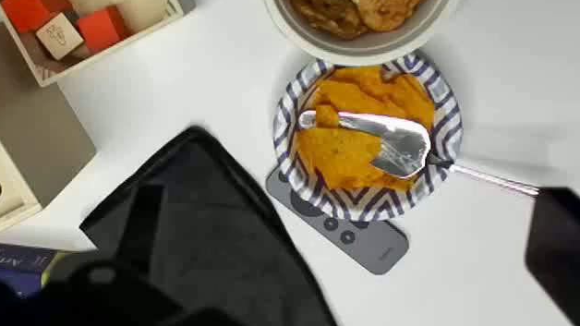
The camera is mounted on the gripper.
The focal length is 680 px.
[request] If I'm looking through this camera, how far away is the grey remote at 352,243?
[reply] 62.3 centimeters
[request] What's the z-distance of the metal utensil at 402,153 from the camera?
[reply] 58.5 centimeters
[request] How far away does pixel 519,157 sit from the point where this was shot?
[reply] 60.2 centimeters
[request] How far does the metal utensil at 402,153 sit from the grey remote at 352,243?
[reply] 9.7 centimeters
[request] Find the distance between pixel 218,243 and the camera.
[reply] 62.1 centimeters
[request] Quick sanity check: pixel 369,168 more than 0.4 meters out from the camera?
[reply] yes
